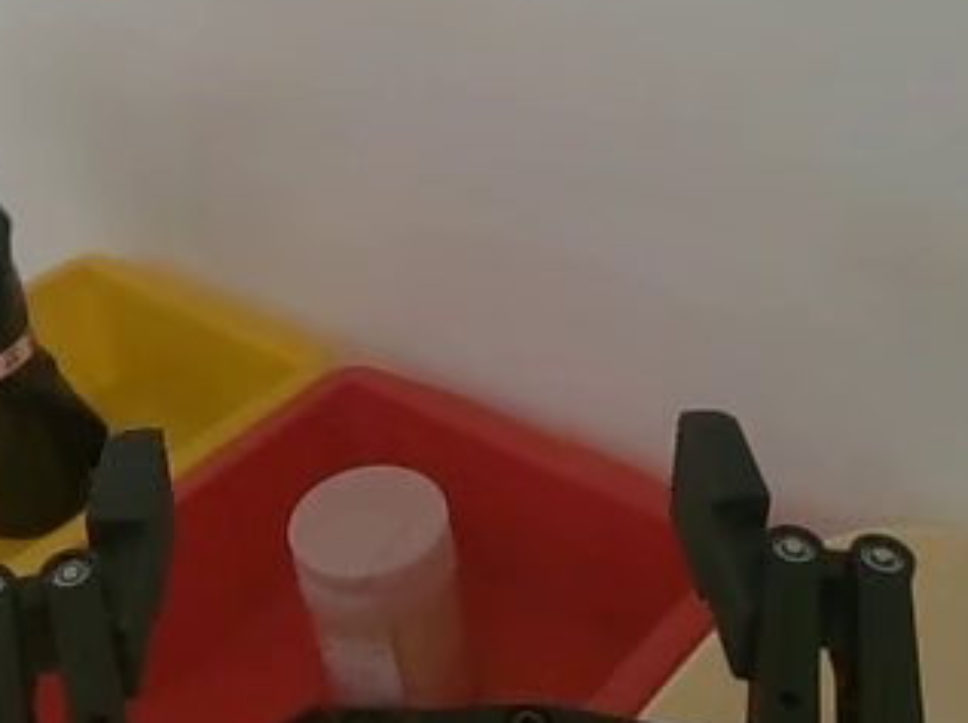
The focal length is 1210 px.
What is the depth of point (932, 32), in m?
0.28
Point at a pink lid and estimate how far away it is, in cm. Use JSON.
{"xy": [364, 526], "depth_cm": 36.1}
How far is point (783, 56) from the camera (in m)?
0.31
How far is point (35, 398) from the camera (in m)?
0.47
